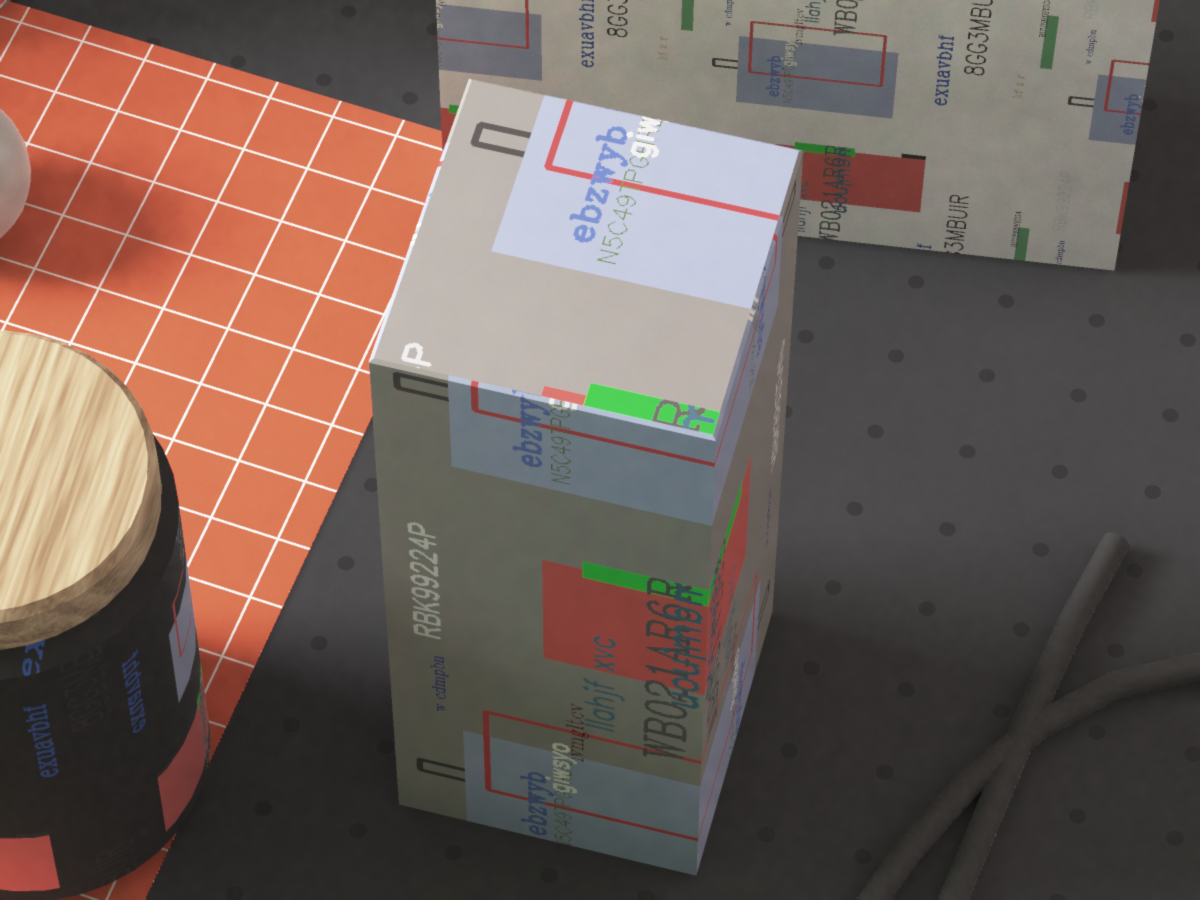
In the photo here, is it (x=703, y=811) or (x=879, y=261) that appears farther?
(x=879, y=261)

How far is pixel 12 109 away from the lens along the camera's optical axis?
4.033ft

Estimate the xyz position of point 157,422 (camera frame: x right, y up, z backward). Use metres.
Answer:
(-0.111, 0.007, -1.177)

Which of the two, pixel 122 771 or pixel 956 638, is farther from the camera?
pixel 956 638

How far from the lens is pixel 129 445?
101.9 centimetres

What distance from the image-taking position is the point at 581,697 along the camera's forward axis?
3.451 ft

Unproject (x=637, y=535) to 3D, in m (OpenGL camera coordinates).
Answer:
(0.008, -0.018, -0.987)

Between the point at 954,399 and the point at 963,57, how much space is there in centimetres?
9.4

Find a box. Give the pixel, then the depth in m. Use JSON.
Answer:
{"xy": [583, 468], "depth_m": 0.971}

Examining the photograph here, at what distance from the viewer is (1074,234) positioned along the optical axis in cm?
119.1

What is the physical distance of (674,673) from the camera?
1032 mm

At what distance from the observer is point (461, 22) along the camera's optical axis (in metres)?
1.151

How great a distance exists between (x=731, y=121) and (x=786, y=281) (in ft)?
0.539

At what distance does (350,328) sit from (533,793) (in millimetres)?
155

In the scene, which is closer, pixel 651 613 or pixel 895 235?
pixel 651 613

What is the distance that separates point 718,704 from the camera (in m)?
1.071

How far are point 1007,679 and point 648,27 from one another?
180 millimetres

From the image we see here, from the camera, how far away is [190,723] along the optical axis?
108.6 centimetres
